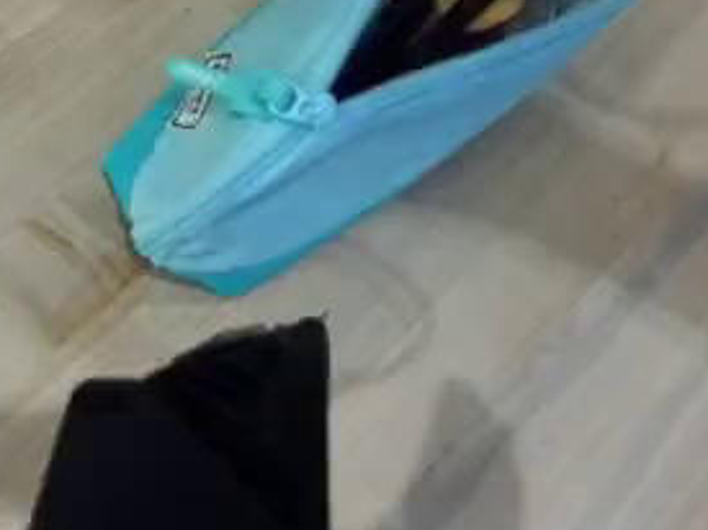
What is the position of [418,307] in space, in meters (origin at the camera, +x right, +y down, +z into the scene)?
(0.027, 0.018, 0.402)

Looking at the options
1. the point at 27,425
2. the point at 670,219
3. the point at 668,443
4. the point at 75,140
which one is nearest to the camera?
the point at 27,425

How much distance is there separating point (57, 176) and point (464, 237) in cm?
17.4

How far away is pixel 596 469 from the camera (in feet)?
1.34

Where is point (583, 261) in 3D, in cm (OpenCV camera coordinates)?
(10.4, -0.2, 43.0)

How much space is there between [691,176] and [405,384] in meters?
0.18

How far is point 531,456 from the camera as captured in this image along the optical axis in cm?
40.2

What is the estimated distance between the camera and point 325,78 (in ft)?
1.00

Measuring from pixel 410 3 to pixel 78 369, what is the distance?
20.3 cm

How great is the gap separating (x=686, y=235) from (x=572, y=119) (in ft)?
0.25

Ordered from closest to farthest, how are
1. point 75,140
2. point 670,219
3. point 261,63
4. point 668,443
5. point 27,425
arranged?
1. point 261,63
2. point 27,425
3. point 75,140
4. point 668,443
5. point 670,219

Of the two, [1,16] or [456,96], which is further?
[1,16]

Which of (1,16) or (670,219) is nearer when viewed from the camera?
(1,16)

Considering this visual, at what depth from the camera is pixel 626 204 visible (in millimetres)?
444

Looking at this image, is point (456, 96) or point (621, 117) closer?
point (456, 96)

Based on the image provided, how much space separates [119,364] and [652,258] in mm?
247

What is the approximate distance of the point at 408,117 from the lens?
13.34 inches

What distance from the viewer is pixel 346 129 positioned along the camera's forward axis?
31.8 cm

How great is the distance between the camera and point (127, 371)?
361 mm

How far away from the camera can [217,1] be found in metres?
0.41

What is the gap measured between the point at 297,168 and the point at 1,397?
0.14m

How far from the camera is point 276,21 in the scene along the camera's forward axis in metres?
0.33

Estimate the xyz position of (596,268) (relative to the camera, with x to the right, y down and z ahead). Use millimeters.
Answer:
(110, 2, 431)
